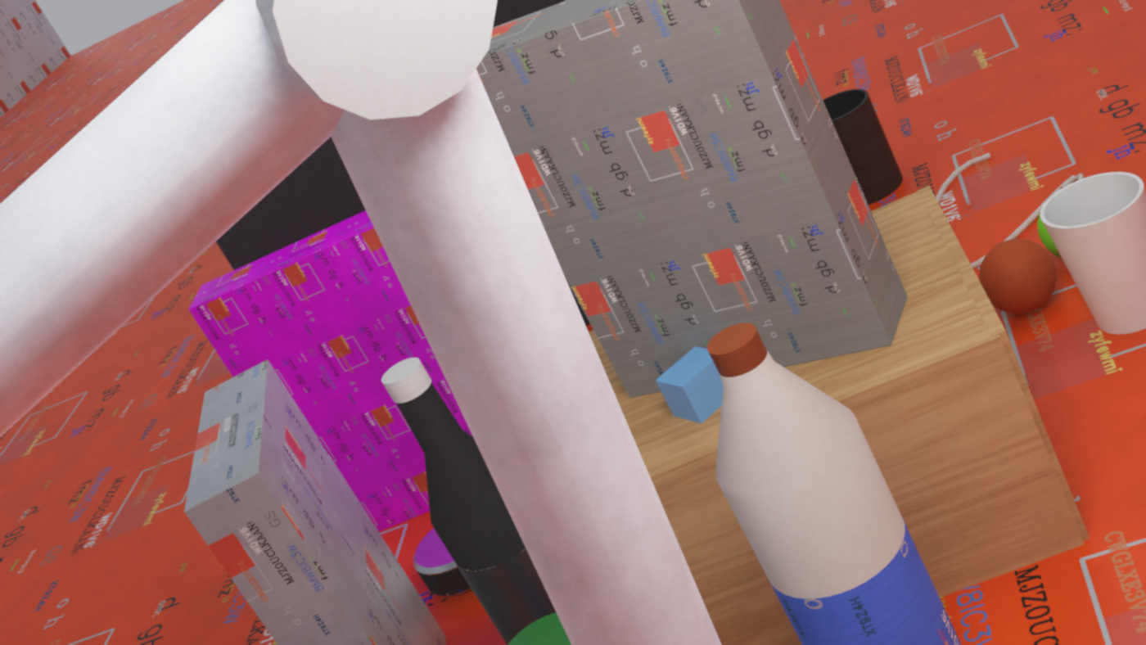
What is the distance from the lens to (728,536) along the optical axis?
1.074 metres

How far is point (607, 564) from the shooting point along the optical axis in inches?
26.60

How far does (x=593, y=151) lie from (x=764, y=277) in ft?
0.474

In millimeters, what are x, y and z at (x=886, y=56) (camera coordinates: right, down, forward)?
(410, -348, 2033)

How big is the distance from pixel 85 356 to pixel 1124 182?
91.2 cm

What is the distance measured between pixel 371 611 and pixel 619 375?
0.830 feet

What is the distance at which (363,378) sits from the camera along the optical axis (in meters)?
1.481

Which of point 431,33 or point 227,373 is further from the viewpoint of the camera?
point 227,373

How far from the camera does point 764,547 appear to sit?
2.948ft

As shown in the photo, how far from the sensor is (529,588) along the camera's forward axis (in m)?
1.114

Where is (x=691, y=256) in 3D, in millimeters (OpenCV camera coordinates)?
(81, -45, 1069)

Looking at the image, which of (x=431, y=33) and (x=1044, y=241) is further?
(x=1044, y=241)

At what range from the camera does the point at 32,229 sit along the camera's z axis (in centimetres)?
57.5

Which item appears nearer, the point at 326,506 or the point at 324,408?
the point at 326,506

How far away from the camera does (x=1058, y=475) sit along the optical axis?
1053 mm

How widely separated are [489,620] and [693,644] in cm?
64.9

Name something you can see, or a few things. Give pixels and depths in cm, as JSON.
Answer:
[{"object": "ball", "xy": [1018, 276], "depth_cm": 131.7}, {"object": "cup", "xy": [1103, 245], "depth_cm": 121.4}]

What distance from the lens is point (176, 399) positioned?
2164 millimetres
